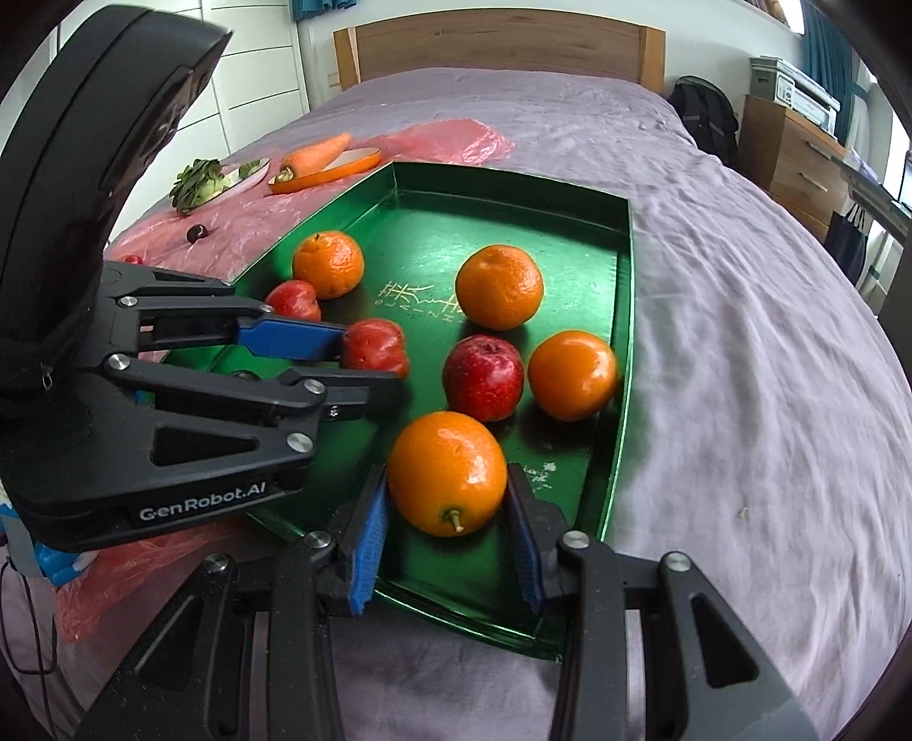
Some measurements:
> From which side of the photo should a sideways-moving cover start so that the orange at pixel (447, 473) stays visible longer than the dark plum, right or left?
left
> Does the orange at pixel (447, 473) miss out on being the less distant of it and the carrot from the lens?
no
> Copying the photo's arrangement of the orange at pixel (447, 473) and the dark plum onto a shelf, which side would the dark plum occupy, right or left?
left
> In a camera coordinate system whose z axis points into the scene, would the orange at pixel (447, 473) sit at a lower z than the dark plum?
yes
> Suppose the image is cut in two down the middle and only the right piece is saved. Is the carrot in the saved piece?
no
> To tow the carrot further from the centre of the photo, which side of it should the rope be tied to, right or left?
left
